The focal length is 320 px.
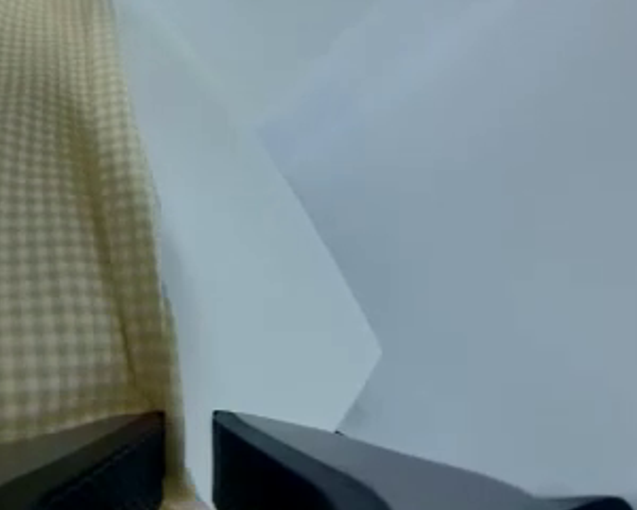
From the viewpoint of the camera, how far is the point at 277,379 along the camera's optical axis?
7.30 inches

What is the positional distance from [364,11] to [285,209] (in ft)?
0.568

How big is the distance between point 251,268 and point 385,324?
35.6 centimetres

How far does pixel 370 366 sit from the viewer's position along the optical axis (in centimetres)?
27.2

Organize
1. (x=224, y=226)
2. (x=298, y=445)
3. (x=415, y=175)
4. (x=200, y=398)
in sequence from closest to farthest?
(x=298, y=445), (x=200, y=398), (x=224, y=226), (x=415, y=175)

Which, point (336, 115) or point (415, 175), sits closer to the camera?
point (336, 115)

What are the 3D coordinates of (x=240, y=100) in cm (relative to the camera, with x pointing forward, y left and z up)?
(29.3, 6.8, 15.2)

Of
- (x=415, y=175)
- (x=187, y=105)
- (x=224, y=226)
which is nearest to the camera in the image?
(x=224, y=226)

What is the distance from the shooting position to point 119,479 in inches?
2.49

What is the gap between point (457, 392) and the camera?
0.503m

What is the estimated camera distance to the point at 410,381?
532mm

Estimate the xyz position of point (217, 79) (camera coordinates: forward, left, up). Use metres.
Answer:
(0.292, 0.091, 0.180)

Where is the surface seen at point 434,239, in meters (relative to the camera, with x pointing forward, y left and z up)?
(0.443, -0.152, 0.020)

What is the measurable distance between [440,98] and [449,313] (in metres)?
0.285

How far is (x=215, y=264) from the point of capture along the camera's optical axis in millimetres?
185

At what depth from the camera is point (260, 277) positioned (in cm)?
21.2

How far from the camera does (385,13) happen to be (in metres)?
0.227

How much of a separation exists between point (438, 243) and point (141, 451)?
0.429 metres

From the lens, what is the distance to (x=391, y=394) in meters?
0.553

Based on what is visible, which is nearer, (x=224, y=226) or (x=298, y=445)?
(x=298, y=445)

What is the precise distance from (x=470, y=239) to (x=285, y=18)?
333 millimetres

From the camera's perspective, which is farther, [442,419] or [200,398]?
[442,419]

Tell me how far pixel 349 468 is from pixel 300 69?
0.287 metres
